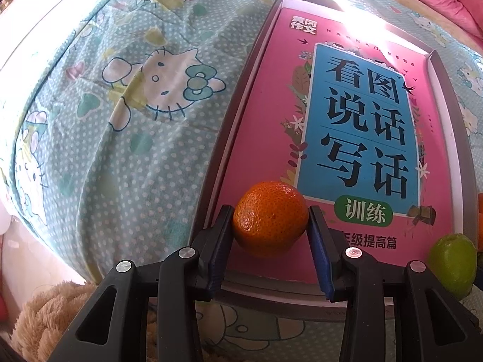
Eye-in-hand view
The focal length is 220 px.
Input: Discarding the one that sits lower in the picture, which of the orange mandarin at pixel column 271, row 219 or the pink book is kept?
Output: the pink book
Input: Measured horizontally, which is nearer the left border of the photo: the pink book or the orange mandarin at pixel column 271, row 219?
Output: the orange mandarin
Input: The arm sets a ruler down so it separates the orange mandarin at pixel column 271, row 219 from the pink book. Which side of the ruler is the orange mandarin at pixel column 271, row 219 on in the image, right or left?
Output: left
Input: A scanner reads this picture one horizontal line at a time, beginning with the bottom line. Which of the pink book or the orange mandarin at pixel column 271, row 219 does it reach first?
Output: the orange mandarin
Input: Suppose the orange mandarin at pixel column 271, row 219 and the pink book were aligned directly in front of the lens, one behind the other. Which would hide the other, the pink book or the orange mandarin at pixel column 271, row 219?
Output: the orange mandarin
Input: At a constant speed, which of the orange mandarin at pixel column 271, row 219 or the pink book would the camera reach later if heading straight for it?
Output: the pink book
